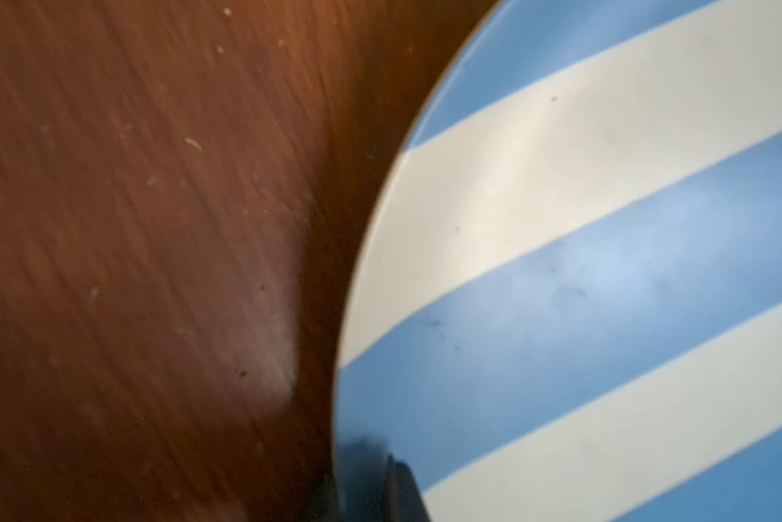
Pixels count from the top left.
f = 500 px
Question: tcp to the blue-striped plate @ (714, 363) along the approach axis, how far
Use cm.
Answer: The blue-striped plate @ (714, 363): 2.3cm.

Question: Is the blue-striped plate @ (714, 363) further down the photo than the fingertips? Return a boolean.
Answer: False.

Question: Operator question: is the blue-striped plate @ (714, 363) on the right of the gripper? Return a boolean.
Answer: True

